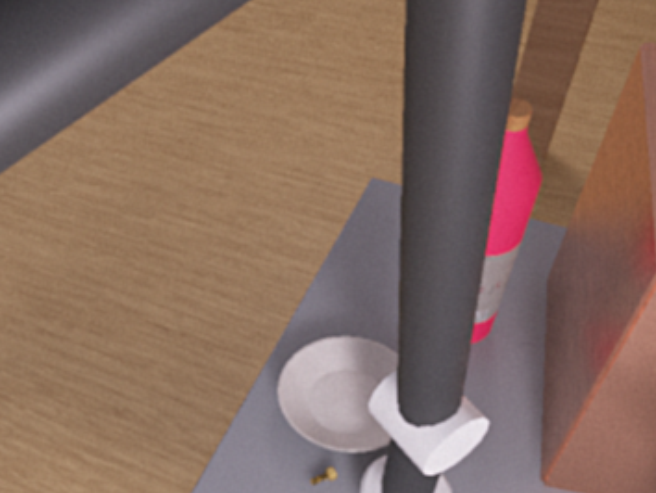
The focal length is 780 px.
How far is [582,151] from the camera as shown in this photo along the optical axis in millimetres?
2587

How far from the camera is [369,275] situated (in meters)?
1.071

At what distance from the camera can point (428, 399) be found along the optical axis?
0.630 m

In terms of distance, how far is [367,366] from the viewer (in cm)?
95.1

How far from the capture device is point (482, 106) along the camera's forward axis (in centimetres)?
41.3

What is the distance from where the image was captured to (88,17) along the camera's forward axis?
263 millimetres

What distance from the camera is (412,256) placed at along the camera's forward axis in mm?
509

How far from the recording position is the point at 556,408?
86.0cm
